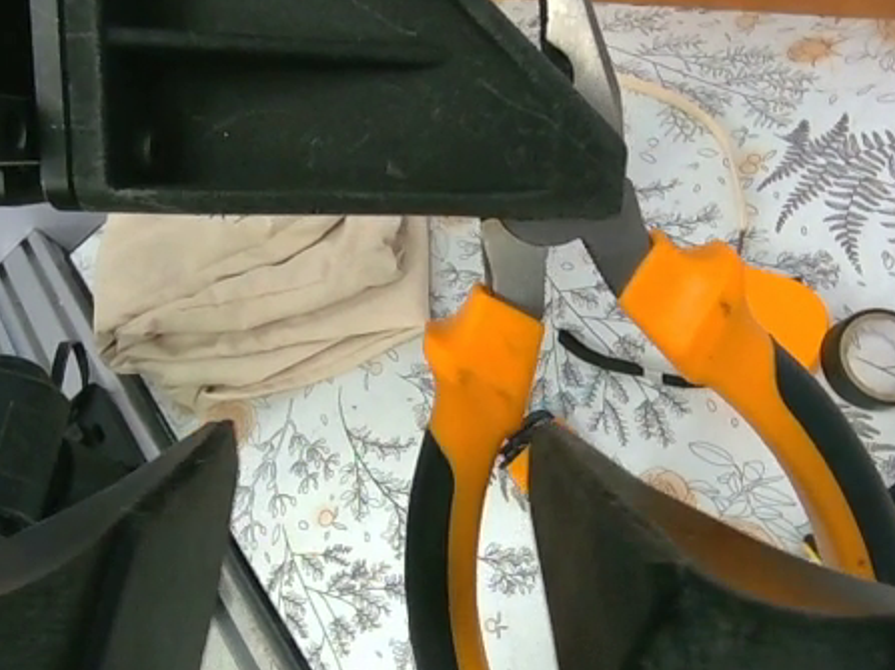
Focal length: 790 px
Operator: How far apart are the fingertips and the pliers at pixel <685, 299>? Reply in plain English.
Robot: Estimated at 0.060 m.
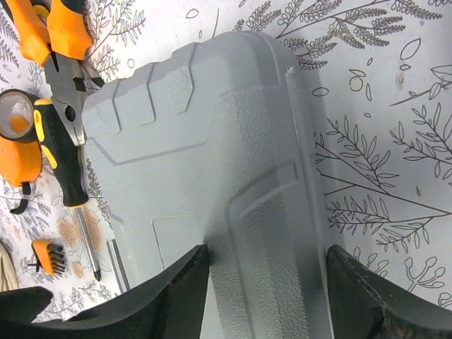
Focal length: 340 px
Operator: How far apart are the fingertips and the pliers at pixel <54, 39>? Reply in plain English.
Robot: Estimated at 0.195 m.
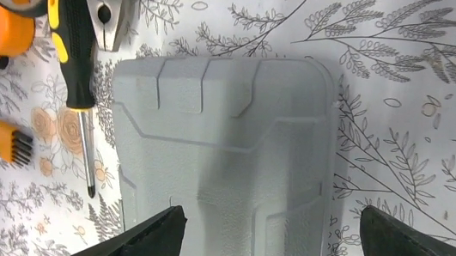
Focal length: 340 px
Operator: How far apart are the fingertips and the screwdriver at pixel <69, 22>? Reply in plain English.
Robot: Estimated at 0.185 m.
